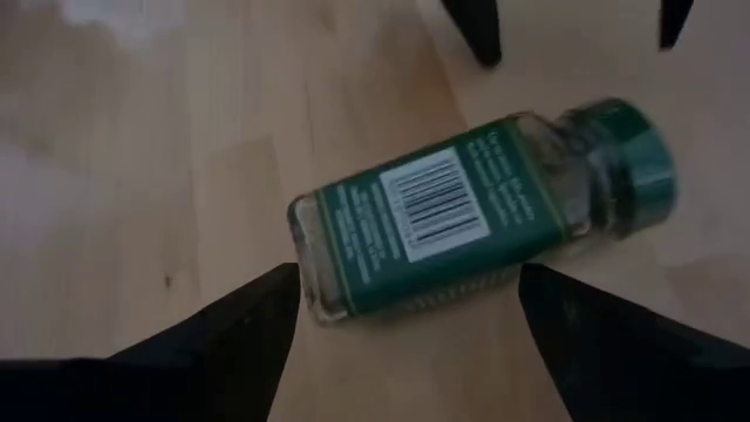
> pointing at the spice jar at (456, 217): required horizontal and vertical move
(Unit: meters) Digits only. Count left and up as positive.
[-0.011, 0.019]
